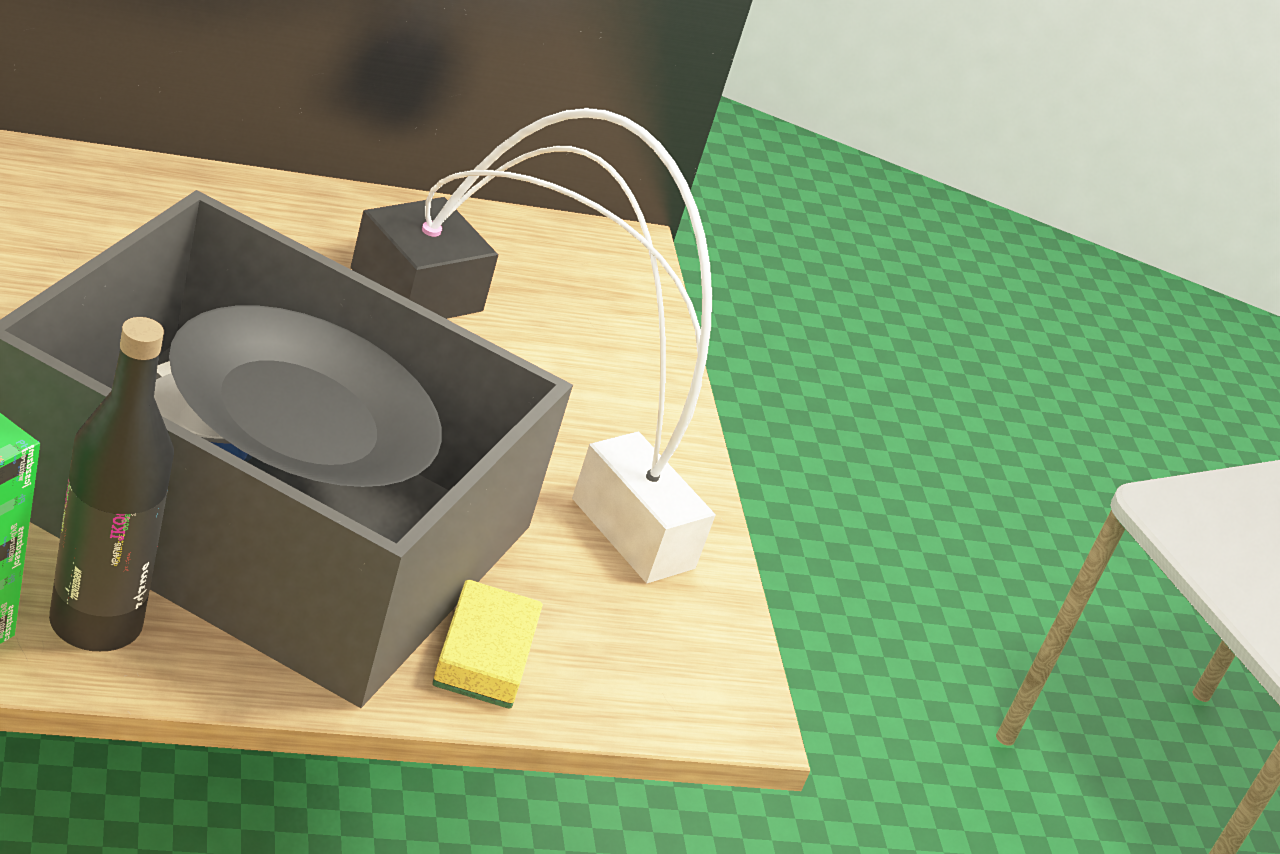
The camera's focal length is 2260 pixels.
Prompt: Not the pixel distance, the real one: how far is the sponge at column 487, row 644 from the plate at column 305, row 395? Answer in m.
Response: around 0.27 meters

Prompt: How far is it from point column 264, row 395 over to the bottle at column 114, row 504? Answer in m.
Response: around 0.23 meters

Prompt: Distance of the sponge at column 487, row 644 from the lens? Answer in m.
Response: around 1.91 meters

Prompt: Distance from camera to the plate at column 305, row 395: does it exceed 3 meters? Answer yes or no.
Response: no

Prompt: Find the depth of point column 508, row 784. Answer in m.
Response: around 2.90 meters

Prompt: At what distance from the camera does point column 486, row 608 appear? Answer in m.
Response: around 1.94 meters

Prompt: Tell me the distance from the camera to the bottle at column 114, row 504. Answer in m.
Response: around 1.74 meters

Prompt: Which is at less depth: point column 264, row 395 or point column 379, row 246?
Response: point column 264, row 395

